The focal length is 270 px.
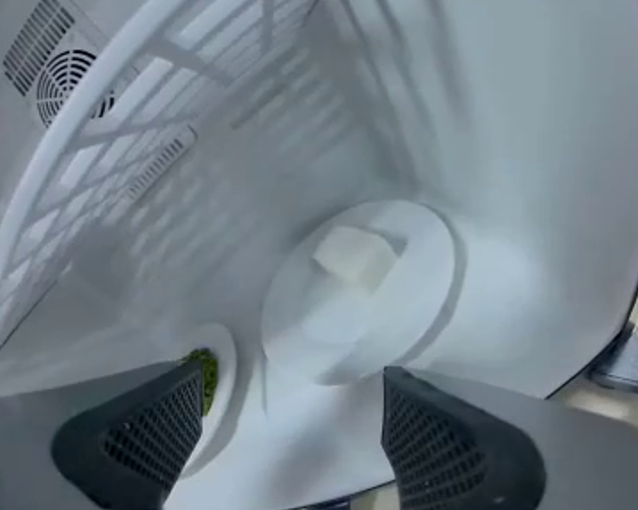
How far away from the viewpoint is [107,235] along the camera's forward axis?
0.224 m

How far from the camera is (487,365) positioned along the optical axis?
4.38 inches

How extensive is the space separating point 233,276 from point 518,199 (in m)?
0.246

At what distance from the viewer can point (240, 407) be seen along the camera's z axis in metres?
0.175

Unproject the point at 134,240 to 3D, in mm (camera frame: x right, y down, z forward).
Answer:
(-185, -13, 233)

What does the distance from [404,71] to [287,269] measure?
0.175 m

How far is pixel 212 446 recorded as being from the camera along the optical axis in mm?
162

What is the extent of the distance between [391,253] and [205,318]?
0.208 meters

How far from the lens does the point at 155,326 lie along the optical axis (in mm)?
288

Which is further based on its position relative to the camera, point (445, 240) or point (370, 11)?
point (445, 240)

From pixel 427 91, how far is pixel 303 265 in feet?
0.523

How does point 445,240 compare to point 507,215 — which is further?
point 445,240

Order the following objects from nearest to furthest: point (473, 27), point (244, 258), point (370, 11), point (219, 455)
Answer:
point (473, 27) → point (370, 11) → point (219, 455) → point (244, 258)

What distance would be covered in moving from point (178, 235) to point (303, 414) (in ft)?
0.641

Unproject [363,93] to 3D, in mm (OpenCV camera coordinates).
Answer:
(33, -112, 169)

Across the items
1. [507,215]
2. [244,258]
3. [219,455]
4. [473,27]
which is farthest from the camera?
[244,258]

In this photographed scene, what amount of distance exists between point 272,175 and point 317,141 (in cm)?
4.9

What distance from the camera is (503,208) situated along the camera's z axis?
4.66 inches

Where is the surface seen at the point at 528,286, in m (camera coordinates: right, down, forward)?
(0.103, 0.016, 0.116)

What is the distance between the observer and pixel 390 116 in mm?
163

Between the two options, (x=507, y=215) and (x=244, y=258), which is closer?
(x=507, y=215)

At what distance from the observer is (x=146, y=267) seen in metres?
0.250

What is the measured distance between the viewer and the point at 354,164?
9.06 inches
